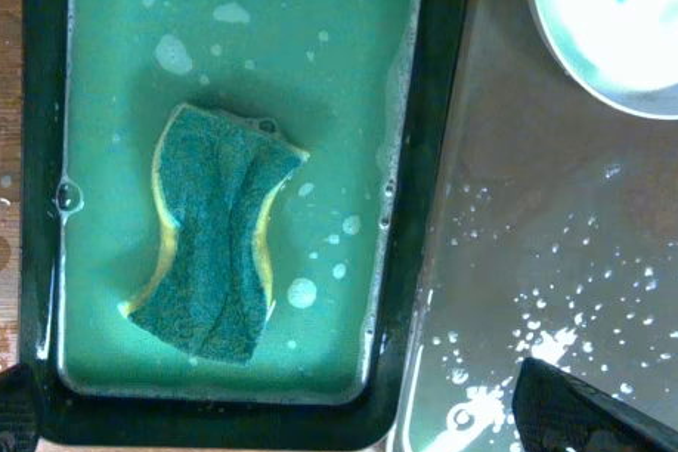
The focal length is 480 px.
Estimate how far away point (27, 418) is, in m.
0.091
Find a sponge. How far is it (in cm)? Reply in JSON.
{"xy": [214, 240], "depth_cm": 23.4}
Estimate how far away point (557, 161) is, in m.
0.276
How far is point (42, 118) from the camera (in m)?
0.224
